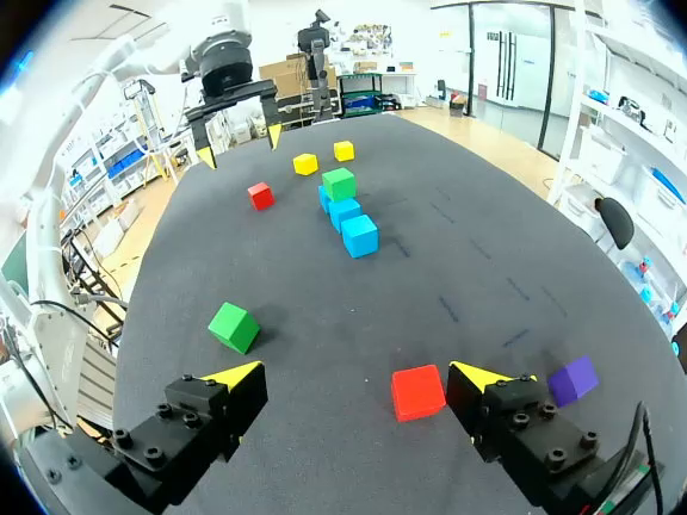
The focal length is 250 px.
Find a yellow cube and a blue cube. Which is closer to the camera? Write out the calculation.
Yellow cube: at (305, 163), depth ~ 40.0 cm
Blue cube: at (359, 231), depth ~ 25.1 cm
Compare the depths: 25.1 < 40.0
Closer: blue cube
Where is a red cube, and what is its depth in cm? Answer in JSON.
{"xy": [418, 388], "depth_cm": 14.7}
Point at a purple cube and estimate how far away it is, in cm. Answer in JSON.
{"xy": [568, 392], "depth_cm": 13.4}
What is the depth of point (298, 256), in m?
0.28
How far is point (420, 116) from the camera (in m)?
3.26
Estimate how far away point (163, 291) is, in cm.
25.5
